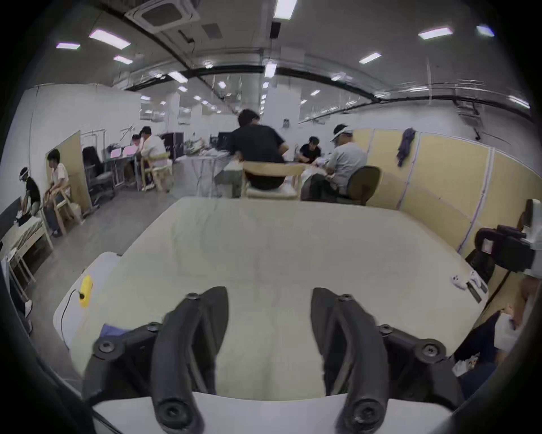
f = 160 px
- how much farther is the surface at 398,168 compared to the surface at 383,243
(in metres) Round it.
= 0.9
- how much farther is the surface at 282,209 compared to the surface at 365,299
(in metres) Round it.
= 0.6
- how much farther is the surface at 313,147 compared to the surface at 313,197
(in metres) Round it.
= 0.9
- please estimate depth for the surface at 249,177
(in metres) Round it.
= 1.4
